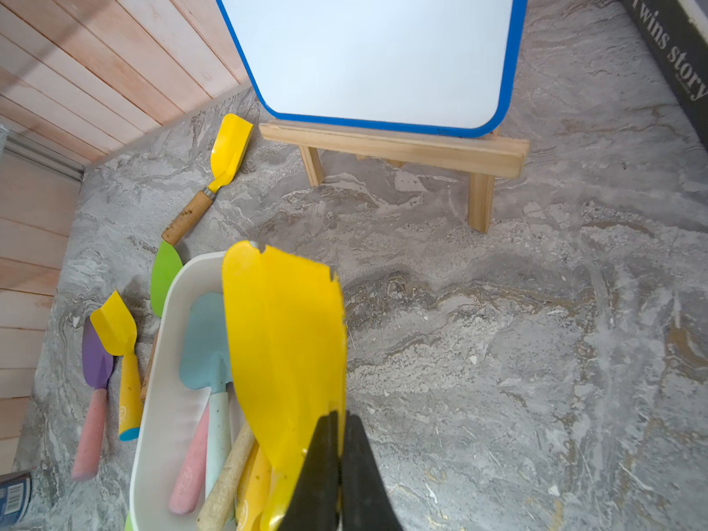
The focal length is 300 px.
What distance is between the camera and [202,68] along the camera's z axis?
0.46m

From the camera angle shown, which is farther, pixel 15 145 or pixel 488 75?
pixel 15 145

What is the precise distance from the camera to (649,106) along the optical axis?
234mm

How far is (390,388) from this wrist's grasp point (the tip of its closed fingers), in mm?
176

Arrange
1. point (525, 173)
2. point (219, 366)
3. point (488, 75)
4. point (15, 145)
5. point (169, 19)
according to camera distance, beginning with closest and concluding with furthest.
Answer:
point (488, 75), point (525, 173), point (219, 366), point (169, 19), point (15, 145)

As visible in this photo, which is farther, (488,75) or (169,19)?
(169,19)

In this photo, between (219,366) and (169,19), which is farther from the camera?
(169,19)

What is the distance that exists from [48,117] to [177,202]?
1.120 ft

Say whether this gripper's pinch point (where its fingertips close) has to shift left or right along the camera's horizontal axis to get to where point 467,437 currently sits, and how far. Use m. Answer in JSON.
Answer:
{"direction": "right", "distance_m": 0.089}

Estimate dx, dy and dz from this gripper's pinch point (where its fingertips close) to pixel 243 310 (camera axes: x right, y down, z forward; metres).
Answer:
(-0.033, -0.036, 0.001)

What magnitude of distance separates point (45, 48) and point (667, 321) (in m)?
0.77

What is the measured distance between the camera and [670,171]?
22.0 cm

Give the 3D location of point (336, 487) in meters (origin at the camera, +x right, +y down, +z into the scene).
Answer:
(-0.004, 0.046, 0.067)

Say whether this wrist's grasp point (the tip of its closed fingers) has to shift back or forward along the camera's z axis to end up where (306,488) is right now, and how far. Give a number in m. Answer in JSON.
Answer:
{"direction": "back", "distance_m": 0.031}

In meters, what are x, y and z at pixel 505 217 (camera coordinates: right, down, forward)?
(0.127, -0.038, 0.256)

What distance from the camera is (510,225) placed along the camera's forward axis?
0.25 metres

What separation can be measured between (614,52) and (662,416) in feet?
0.85

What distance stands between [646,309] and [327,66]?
0.27 meters

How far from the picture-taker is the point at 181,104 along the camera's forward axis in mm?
508

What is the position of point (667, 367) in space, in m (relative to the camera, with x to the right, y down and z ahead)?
(0.198, 0.060, 0.198)

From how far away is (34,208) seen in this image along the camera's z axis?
579mm

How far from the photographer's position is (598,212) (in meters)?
0.23

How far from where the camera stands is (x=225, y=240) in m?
0.39

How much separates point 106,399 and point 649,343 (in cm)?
59.8

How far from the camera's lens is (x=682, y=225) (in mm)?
211

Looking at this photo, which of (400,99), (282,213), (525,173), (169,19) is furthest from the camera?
(169,19)

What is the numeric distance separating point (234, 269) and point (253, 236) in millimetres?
292
